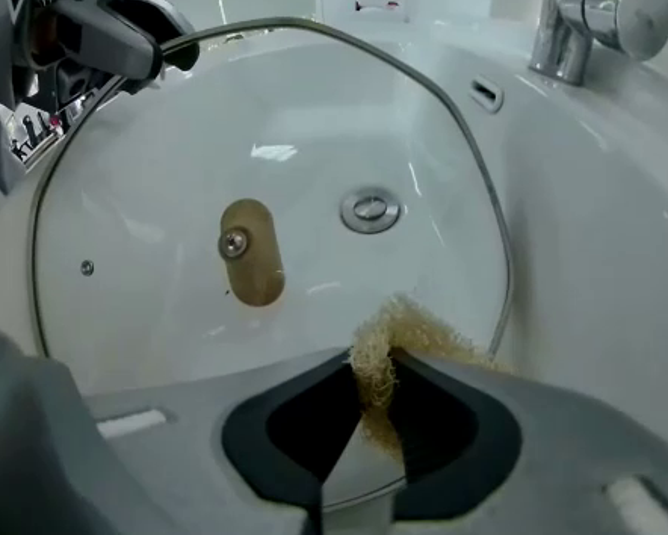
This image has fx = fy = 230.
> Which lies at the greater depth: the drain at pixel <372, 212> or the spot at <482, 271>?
My answer is the drain at pixel <372, 212>.
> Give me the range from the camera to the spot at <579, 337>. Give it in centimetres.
Close to 6.3 centimetres.
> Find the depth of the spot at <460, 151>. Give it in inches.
That's 6.3 inches.
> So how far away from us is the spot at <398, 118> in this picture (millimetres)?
Its depth is about 306 millimetres.
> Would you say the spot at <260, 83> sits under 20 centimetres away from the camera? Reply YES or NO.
NO
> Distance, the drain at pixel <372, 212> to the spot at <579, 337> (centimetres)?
Around 19.9 centimetres.
